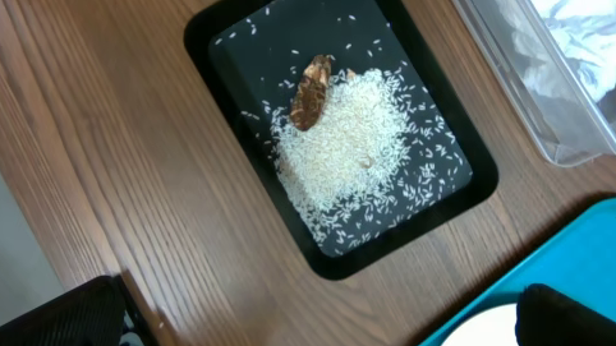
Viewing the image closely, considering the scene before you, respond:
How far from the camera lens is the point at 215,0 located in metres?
0.402

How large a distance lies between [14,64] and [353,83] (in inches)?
13.37

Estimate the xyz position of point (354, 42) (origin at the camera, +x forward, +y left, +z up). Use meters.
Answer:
(0.395, -0.045, 0.126)

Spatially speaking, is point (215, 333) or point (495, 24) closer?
point (495, 24)

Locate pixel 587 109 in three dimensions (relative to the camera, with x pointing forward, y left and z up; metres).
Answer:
(0.296, -0.207, 0.047)

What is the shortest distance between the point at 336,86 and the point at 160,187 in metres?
0.199

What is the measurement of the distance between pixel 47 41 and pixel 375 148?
0.343m

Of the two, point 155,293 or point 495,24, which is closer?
point 495,24

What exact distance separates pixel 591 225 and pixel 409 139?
19.3 cm

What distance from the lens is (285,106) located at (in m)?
0.402

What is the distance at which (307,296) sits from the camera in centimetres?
41.1

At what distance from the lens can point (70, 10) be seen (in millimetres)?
413

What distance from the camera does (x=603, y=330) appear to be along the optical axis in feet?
0.230

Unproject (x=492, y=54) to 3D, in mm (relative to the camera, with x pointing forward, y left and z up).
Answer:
(389, -178, 115)

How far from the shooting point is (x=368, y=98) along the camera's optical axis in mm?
396

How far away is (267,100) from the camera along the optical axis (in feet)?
1.324

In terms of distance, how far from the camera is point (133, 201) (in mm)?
417

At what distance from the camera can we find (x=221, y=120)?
40.8 cm

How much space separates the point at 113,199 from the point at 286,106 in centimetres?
19.6

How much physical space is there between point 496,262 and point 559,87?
0.175m

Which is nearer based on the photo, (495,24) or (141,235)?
(495,24)
